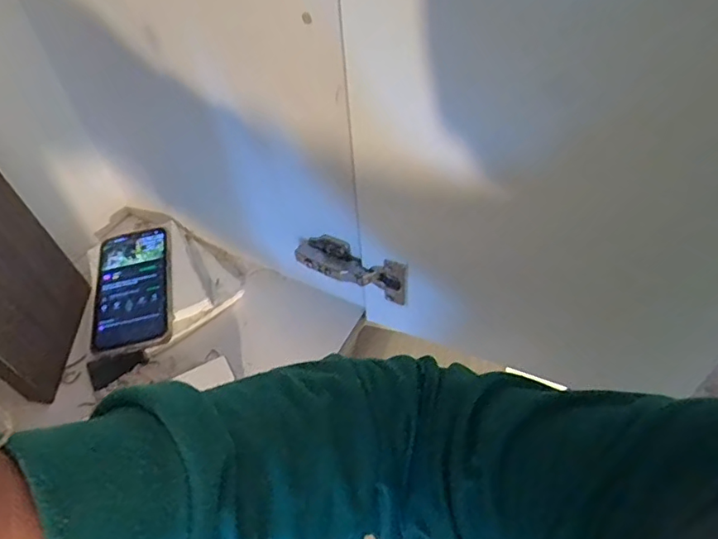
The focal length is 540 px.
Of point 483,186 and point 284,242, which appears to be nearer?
point 483,186

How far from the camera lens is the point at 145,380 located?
1.820 feet

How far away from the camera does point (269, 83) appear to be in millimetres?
438

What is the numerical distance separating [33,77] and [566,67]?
0.544m

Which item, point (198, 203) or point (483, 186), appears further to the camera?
point (198, 203)

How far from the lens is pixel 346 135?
420 mm

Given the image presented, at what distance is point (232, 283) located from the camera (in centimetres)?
62.4

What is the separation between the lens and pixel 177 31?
1.492 ft

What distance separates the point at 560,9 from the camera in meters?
0.217

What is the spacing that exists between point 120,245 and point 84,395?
0.179 metres

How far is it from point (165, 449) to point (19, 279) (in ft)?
1.351

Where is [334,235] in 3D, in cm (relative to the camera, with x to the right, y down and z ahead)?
(-2.4, -3.4, 53.5)

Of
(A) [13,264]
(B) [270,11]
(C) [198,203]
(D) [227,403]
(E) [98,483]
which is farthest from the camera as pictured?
(C) [198,203]

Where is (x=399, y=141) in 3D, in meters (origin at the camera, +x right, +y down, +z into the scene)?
(0.030, -0.094, 0.398)

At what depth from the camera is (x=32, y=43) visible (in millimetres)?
547

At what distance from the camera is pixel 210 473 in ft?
0.674

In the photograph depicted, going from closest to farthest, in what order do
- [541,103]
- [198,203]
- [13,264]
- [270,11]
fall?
[541,103]
[270,11]
[13,264]
[198,203]

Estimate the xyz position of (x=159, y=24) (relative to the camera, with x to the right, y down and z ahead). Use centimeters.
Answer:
(-16.9, -20.8, 45.8)

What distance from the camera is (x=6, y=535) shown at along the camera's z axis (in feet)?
0.532

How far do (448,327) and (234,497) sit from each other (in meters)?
0.365

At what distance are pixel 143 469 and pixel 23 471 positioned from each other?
0.037 metres

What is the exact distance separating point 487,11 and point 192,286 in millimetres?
440
